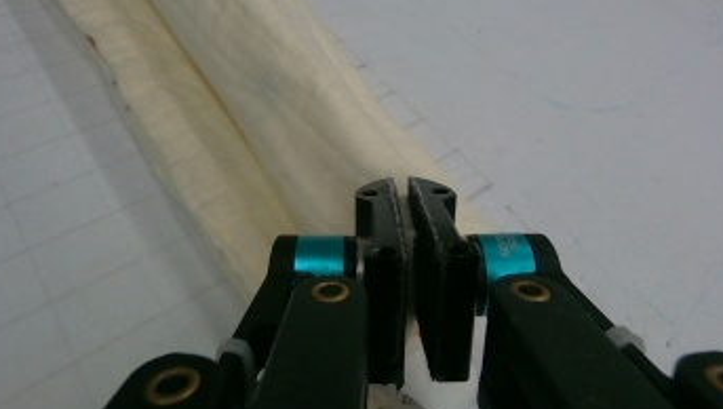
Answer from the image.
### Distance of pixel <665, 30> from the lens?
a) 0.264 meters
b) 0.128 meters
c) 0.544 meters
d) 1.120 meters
a

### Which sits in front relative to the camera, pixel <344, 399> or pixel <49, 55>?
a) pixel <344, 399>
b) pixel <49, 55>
a

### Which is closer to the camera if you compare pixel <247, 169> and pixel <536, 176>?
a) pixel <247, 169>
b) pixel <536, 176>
a

